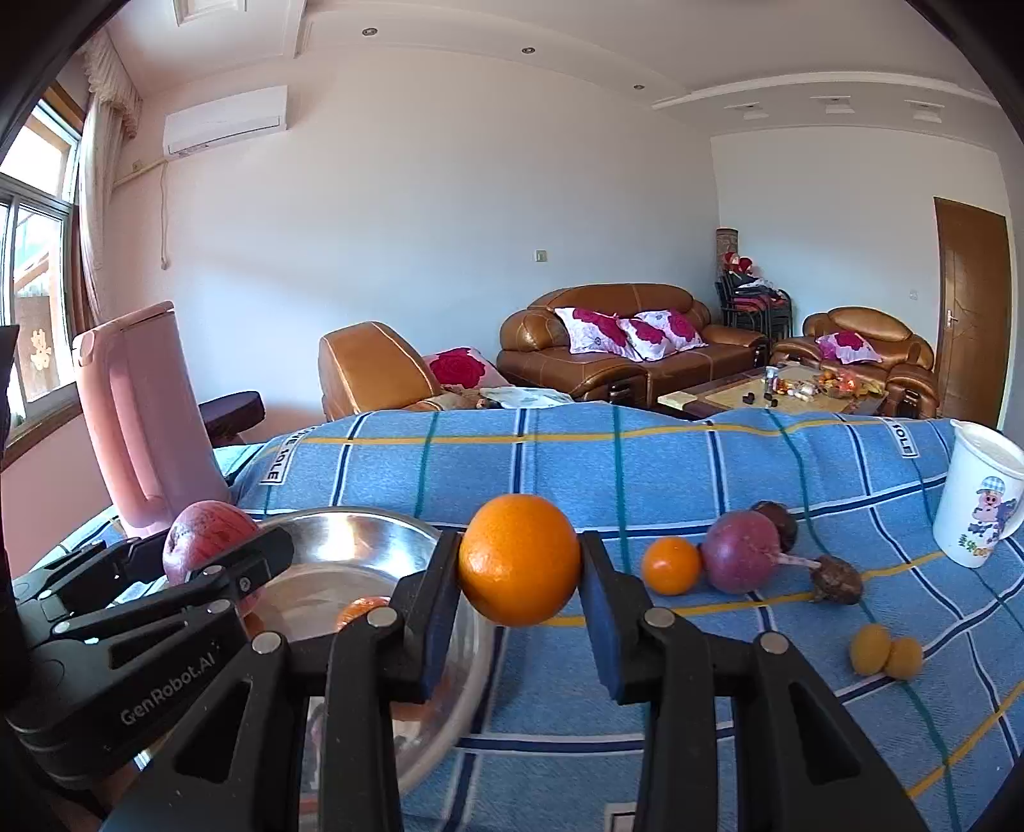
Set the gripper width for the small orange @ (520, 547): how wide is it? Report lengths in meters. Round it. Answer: Roughly 0.03 m
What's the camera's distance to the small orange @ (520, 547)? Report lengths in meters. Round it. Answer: Roughly 0.10 m
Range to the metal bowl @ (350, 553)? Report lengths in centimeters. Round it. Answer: Roughly 26 cm
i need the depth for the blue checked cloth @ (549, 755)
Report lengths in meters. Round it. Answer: Roughly 0.13 m
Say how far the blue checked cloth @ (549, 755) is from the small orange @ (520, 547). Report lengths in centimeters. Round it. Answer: Roughly 11 cm
